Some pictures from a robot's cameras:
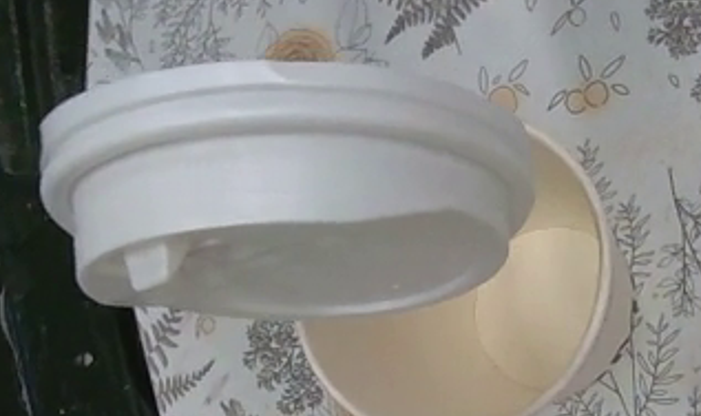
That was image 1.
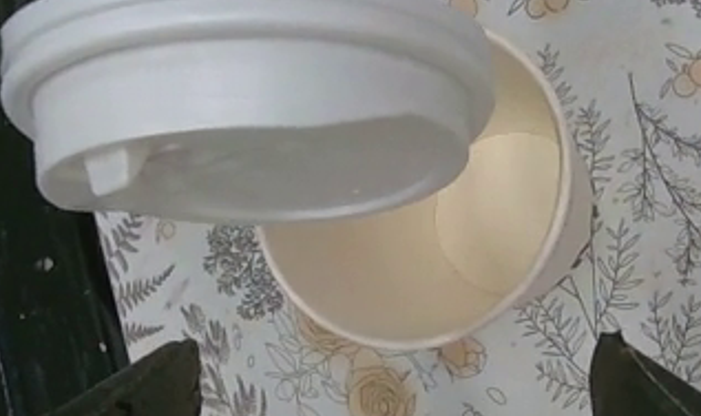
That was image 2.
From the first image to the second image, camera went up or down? down
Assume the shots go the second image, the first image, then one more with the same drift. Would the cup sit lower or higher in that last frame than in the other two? lower
